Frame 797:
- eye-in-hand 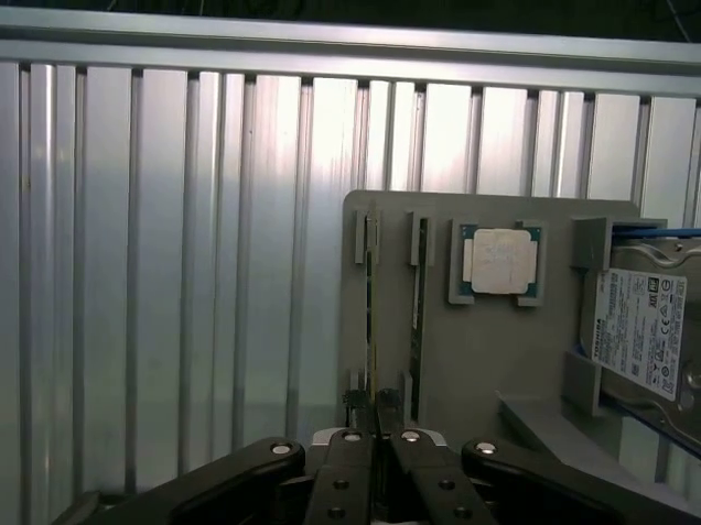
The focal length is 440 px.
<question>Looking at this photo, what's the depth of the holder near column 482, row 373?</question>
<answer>approx. 30.7 centimeters</answer>
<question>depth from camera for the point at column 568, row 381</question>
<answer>approx. 30.1 centimeters</answer>
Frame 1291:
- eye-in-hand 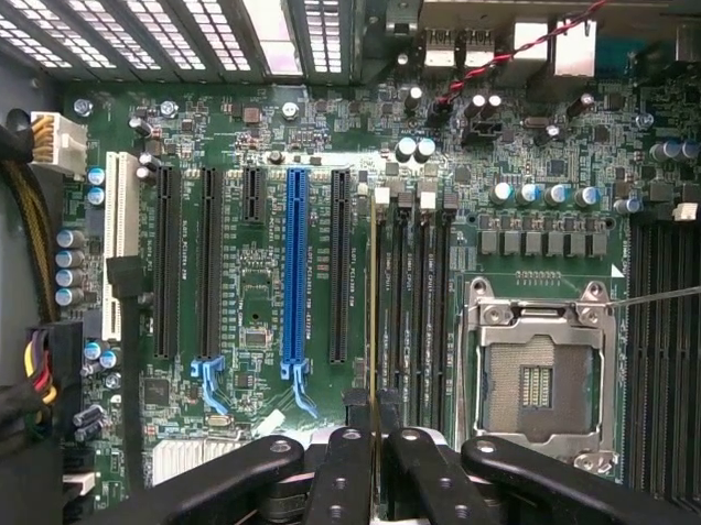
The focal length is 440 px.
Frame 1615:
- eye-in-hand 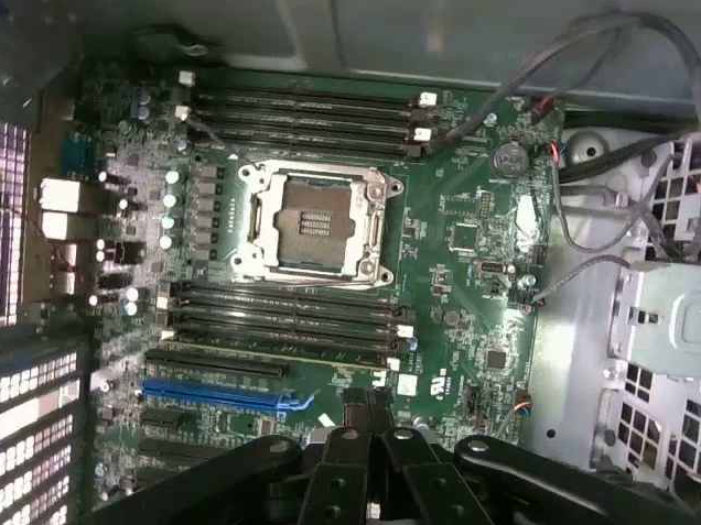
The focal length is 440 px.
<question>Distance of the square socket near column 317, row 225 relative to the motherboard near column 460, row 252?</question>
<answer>approx. 8.9 centimeters</answer>
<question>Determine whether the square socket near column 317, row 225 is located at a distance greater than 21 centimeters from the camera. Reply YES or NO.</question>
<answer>YES</answer>
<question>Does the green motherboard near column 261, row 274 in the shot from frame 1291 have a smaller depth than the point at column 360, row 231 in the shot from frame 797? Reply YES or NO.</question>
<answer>YES</answer>
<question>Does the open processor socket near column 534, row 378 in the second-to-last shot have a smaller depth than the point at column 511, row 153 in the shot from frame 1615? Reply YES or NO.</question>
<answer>YES</answer>
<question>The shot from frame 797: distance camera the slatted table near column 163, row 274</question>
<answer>approx. 31.1 centimeters</answer>
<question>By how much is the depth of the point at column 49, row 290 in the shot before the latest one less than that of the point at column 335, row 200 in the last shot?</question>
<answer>6.8 centimeters</answer>
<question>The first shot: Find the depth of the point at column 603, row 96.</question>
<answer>approx. 30.6 centimeters</answer>
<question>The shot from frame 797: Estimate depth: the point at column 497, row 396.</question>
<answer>approx. 30.8 centimeters</answer>
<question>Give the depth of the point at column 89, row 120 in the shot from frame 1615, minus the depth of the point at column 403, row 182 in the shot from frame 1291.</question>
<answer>6.4 centimeters</answer>
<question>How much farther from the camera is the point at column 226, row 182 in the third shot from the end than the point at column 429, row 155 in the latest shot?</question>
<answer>4.1 centimeters</answer>
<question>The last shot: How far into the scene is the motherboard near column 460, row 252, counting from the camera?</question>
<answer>approx. 26.9 centimeters</answer>
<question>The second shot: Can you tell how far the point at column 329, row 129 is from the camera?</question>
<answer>approx. 20.9 centimeters</answer>
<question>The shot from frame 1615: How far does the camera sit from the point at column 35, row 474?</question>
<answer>approx. 24.7 centimeters</answer>
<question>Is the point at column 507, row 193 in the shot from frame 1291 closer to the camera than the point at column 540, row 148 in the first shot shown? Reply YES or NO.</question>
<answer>YES</answer>
